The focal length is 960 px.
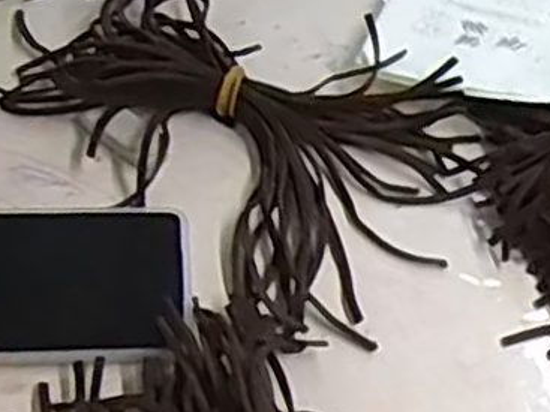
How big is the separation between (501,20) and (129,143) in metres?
0.226

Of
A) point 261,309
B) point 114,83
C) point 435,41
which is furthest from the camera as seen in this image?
point 435,41

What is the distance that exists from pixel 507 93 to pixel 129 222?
203 millimetres

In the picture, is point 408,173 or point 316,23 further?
point 316,23

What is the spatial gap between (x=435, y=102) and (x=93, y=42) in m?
0.181

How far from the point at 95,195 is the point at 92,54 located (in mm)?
80

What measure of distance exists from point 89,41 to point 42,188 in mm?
88

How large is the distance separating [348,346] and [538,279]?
0.101 m

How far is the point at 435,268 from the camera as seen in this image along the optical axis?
46.2 cm

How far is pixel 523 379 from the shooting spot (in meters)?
0.428

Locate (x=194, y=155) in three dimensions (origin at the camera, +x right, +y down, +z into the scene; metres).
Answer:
(-0.041, -0.026, 0.483)

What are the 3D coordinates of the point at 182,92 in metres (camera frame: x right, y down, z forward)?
(-0.047, -0.058, 0.485)

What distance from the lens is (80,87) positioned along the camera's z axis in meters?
0.479

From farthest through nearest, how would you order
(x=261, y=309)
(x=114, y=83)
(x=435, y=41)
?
(x=435, y=41) → (x=114, y=83) → (x=261, y=309)

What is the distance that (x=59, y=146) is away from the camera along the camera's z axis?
0.481 m

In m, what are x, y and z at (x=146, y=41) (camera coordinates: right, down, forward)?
(-0.067, -0.085, 0.495)

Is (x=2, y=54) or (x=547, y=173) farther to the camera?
(x=2, y=54)

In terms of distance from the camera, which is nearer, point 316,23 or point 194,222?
point 194,222

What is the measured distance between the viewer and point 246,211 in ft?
1.513

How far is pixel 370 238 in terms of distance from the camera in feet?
1.527

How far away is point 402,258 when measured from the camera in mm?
462

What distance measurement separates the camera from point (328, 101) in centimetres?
49.9

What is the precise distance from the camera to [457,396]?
421 mm
